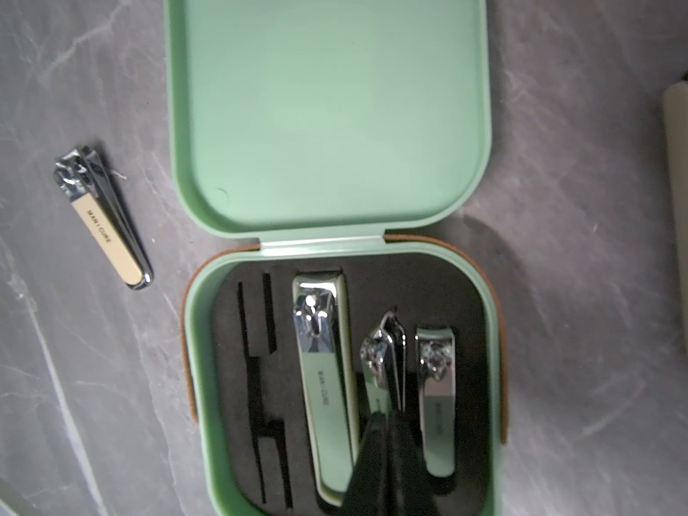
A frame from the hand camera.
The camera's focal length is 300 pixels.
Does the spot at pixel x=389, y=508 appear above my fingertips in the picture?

No.

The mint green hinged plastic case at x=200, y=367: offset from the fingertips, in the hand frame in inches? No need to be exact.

3 inches left / 0 inches up / 1 inch forward.

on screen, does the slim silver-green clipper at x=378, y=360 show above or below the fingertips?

In the picture, the slim silver-green clipper at x=378, y=360 is above the fingertips.

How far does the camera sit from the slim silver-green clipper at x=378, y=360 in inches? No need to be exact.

4 inches.

